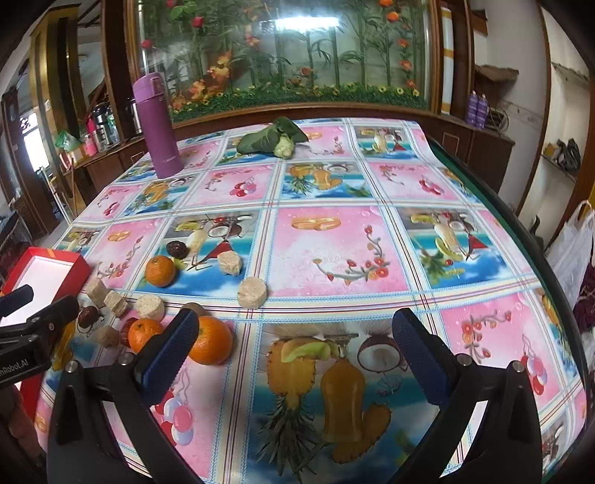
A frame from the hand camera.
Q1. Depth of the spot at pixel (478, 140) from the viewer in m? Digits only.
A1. 0.888

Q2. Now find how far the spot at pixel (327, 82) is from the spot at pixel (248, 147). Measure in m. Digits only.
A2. 0.968

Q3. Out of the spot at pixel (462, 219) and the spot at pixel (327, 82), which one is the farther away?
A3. spot at pixel (327, 82)

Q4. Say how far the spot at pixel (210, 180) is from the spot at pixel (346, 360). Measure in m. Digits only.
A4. 0.350

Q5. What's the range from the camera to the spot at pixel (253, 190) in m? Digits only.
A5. 0.318

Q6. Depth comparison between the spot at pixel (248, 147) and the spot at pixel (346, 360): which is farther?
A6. spot at pixel (248, 147)

